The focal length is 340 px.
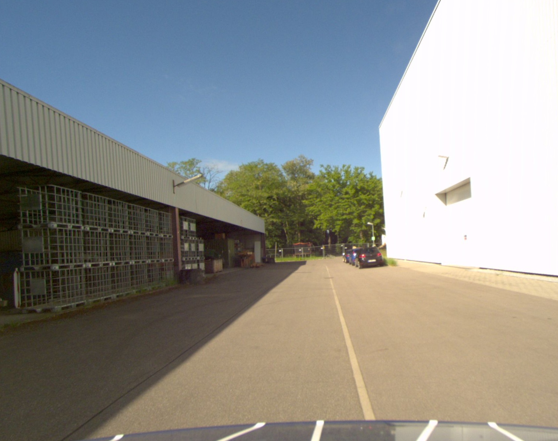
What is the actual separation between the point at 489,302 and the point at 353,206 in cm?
4359

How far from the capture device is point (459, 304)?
7.68 metres

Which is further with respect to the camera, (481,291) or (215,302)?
(215,302)

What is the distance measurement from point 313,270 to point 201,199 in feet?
32.3

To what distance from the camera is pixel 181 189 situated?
18464 millimetres

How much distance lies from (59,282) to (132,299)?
2783 millimetres

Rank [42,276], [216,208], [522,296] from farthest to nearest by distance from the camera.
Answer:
[216,208], [42,276], [522,296]

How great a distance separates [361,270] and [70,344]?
18.0m

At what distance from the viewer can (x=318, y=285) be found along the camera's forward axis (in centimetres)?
1553

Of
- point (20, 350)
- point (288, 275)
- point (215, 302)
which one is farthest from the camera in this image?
point (288, 275)

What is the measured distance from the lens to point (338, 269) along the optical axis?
25.1 meters

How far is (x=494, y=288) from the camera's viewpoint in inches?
366

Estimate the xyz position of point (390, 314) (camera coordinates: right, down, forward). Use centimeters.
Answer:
(266, 220, 744)

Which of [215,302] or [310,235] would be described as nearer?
[215,302]

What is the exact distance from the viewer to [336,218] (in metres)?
55.5

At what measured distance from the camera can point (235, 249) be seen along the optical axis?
35.4 metres

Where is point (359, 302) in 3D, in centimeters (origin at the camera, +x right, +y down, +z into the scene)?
(249, 246, 968)

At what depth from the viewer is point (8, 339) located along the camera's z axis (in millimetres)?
7497

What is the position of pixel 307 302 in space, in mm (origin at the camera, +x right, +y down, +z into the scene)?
(974, 2586, 10311)

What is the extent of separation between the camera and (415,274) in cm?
1595

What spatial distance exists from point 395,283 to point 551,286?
18.4 ft

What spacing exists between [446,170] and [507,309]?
42.4 feet

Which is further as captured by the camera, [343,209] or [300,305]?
[343,209]
